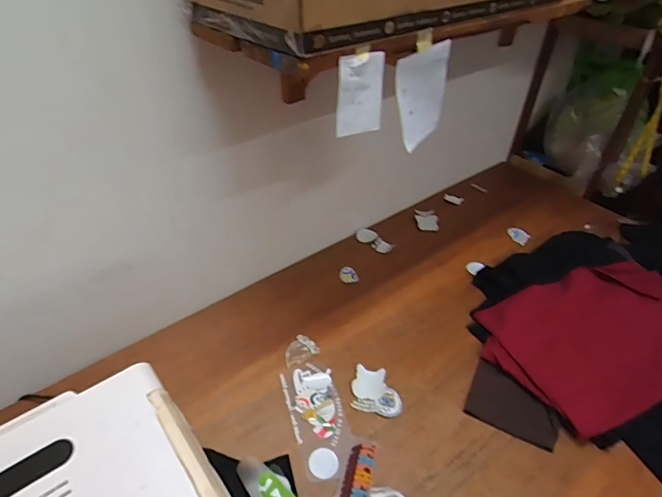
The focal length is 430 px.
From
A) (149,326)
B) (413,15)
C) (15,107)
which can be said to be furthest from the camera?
(149,326)

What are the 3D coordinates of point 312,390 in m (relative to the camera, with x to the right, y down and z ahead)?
(-0.040, 0.297, 0.912)

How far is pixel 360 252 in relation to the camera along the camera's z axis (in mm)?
1246

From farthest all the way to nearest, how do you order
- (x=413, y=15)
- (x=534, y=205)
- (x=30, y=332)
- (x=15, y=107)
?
(x=534, y=205)
(x=30, y=332)
(x=15, y=107)
(x=413, y=15)

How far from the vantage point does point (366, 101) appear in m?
0.61

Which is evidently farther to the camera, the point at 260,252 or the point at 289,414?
the point at 260,252

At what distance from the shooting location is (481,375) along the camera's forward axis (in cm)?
95.1

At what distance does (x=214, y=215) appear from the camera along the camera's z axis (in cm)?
104.5

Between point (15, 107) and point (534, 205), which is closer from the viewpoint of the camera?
point (15, 107)

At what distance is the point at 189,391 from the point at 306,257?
1.546 ft

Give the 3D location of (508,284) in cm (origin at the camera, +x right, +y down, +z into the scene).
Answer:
(46.4, 9.5, 115.2)

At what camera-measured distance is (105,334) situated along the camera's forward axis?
1.00 meters

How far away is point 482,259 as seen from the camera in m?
1.26

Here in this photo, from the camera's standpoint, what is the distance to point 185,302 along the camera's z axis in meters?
1.07

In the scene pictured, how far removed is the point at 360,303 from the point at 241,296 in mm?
307

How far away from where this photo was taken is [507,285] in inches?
45.29

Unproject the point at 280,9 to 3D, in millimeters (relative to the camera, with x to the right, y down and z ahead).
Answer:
(-59, -277, 494)

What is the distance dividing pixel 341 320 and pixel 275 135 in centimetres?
47.1

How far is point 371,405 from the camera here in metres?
0.89

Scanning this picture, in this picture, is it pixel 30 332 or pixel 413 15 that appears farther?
pixel 30 332

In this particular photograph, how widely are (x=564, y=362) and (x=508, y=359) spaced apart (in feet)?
0.38

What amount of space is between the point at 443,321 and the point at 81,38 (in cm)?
96.8

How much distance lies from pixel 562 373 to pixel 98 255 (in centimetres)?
104.0
